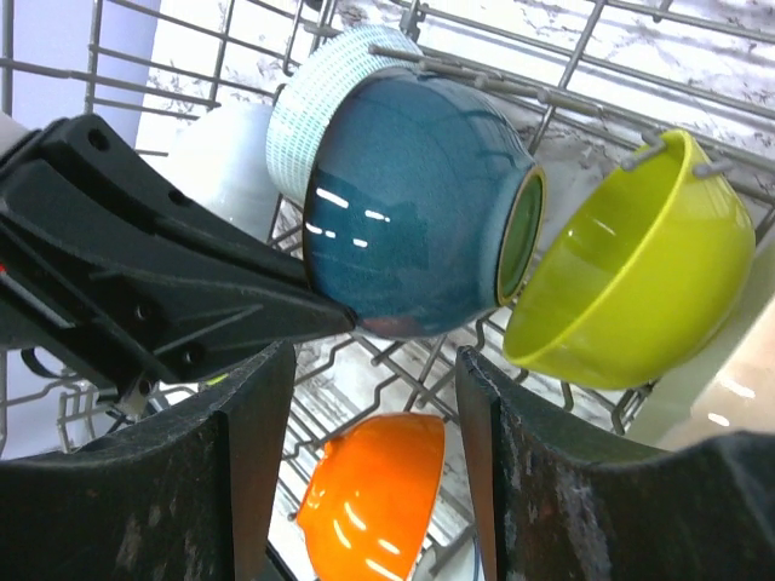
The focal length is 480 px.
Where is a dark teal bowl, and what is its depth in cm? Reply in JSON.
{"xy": [424, 205], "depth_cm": 16.8}
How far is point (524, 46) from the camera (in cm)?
28.6
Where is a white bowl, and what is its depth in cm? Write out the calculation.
Position in the image: (340, 65)
Opposite edges: (270, 173), (388, 28)
Size in the image = √((388 − 270)² + (173 − 28)²) = 187 px
Actual size ≈ 9.3 cm
Distance from the camera = focal length × actual size / size in the image = 480 × 9.3 / 187 = 23.9 cm
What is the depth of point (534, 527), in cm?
6.6
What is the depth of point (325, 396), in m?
0.423
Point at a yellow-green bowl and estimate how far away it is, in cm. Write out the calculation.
Position in the image: (642, 277)
Opposite edges: (564, 379), (717, 176)
Size in the image = √((717 − 564)² + (379 − 176)²) = 254 px
Actual size ≈ 8.2 cm
Distance from the camera = focal length × actual size / size in the image = 480 × 8.2 / 254 = 15.5 cm
